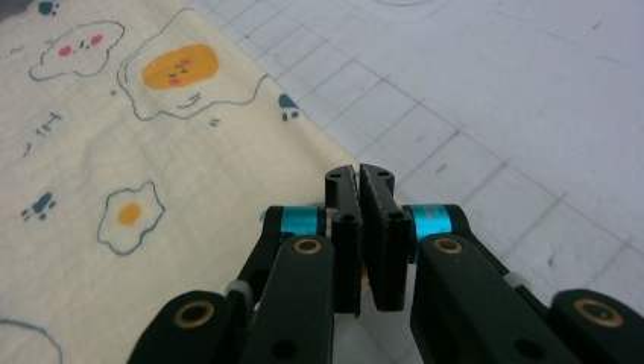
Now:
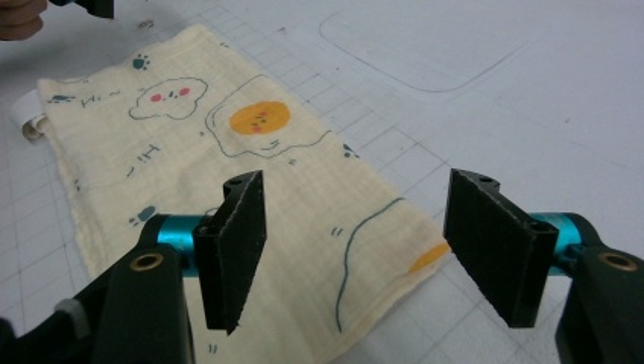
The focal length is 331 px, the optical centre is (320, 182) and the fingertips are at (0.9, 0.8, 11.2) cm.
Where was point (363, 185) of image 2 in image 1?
[302, 151]
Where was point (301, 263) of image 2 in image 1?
[220, 259]
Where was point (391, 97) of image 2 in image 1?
[352, 19]
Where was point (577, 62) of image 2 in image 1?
out of view
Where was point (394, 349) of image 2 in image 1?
out of view
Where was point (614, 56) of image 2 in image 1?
out of view
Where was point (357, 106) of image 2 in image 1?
[308, 37]
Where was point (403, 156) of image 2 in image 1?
[363, 100]
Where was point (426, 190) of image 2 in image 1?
[391, 145]
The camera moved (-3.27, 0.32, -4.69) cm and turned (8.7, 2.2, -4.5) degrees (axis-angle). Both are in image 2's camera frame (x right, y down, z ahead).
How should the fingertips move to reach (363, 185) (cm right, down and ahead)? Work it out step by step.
Match in image 1: (302, 151)
Lens distortion: small
Without the rotation = (302, 151) rotated by (-8.7, -2.2, 4.5) degrees = (290, 199)
Parallax in x = 290 - 363 = -73 px
Pixels from centre = 290 - 320 = -30 px
Depth = (focal length × move right - pixels from centre × move ahead) / parallax = (331 × (-3.27) - (-30) × (-4.69)) / (-73) = (-1082.37 - 140.7) / (-73) = -1223.07 / (-73) = 16.8 cm
Right of the camera = (x - centre x) × depth / focal length = (363 - 320) × 16.8 / 331 = 2.2 cm
Down from the camera = (y - centre y) × depth / focal length = (185 - 182) × 16.8 / 331 = 0.2 cm
Offset = (right, down, depth) - fingertips = (2.2, 0.2, 16.8) - (0.9, 0.8, 11.2) = (1.3, -0.6, 5.6) cm
Is that point where the fingertips would close? no
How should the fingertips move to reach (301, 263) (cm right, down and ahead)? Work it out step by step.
Match in image 1: (220, 259)
Lens distortion: small
Without the rotation = (220, 259) rotated by (-8.7, -2.2, 4.5) degrees = (193, 306)
Parallax in x = 193 - 301 = -108 px
Pixels from centre = 193 - 320 = -127 px
Depth = (focal length × move right - pixels from centre × move ahead) / parallax = (331 × (-3.27) - (-127) × (-4.69)) / (-108) = (-1082.37 - 595.63) / (-108) = -1678 / (-108) = 15.5 cm
Right of the camera = (x - centre x) × depth / focal length = (301 - 320) × 15.5 / 331 = -0.9 cm
Down from the camera = (y - centre y) × depth / focal length = (263 - 182) × 15.5 / 331 = 3.8 cm
Offset = (right, down, depth) - fingertips = (-0.9, 3.8, 15.5) - (0.9, 0.8, 11.2) = (-1.8, 3.0, 4.3) cm
Is that point where the fingertips would close? no
